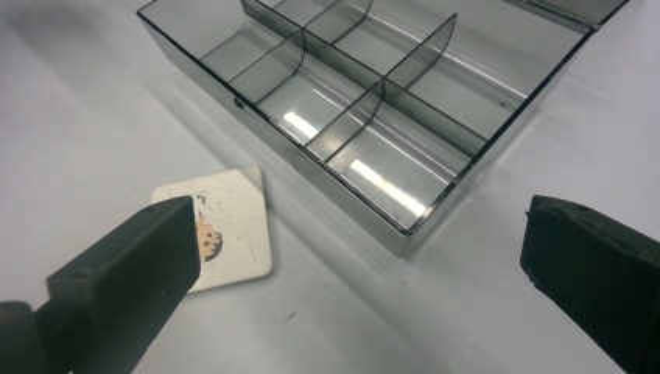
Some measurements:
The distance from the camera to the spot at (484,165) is 16.5 cm.
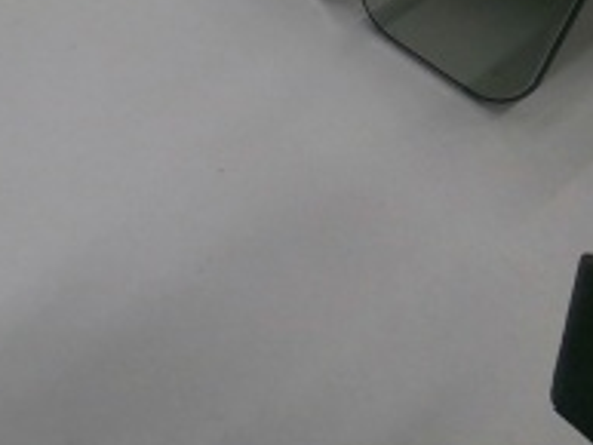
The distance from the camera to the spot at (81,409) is 14.2 cm.
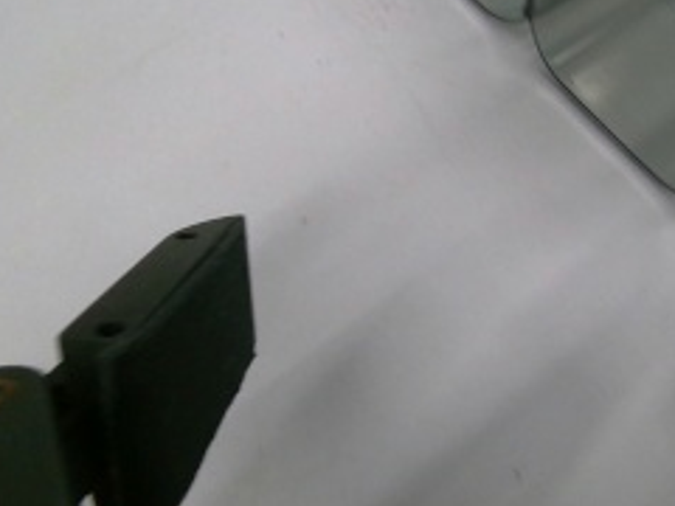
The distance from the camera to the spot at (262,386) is 12.5 cm.
